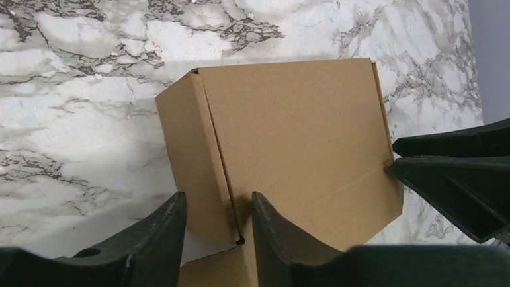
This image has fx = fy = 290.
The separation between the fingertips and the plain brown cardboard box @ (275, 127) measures 5.5 centimeters.
